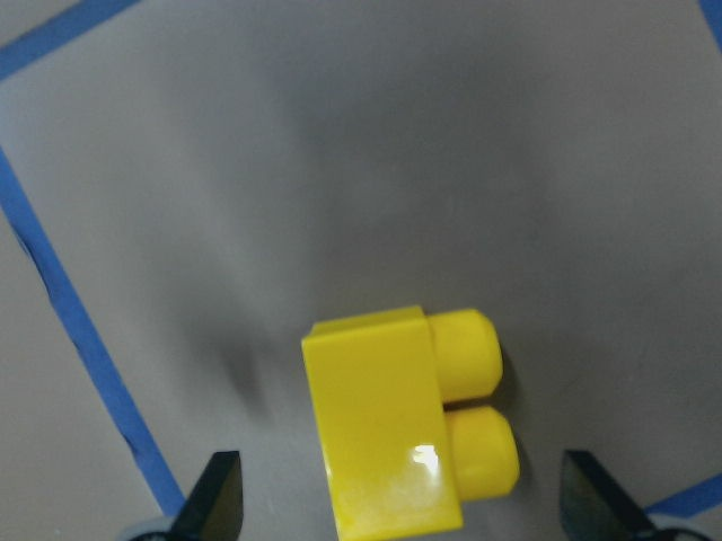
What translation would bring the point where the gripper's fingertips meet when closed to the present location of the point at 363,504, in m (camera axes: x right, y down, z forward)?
(-0.012, 0.013, -0.001)

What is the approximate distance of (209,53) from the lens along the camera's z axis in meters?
0.179

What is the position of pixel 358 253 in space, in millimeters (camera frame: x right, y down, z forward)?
(-3, -6, 182)

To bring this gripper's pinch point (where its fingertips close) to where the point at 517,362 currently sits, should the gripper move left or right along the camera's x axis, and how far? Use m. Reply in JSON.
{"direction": "right", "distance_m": 0.041}

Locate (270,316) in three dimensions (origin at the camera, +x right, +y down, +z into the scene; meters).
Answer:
(-0.034, 0.017, 0.185)

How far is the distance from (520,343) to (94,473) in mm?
162

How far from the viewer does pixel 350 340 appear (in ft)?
0.516

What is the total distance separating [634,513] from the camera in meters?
0.112

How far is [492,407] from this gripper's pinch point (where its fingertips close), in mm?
43

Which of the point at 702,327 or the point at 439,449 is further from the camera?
the point at 702,327

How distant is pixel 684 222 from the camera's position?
0.580ft

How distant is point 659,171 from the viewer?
0.176m

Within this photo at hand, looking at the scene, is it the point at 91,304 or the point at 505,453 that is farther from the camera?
the point at 91,304

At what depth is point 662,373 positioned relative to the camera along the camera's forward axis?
181mm

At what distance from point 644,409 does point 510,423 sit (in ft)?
0.153

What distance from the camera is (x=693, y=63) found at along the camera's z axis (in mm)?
173

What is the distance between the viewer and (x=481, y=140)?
17.7 cm

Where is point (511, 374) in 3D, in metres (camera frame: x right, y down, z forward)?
(0.051, 0.037, 0.183)

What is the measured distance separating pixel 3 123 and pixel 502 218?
17.8cm

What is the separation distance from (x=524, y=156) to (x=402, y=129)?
42 mm

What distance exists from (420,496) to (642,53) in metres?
0.161

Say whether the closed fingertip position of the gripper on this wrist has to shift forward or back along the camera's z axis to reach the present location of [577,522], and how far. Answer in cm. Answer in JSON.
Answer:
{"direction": "back", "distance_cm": 2.6}

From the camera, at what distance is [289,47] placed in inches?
7.00

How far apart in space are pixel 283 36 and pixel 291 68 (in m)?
0.011

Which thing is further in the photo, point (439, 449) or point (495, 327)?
point (495, 327)
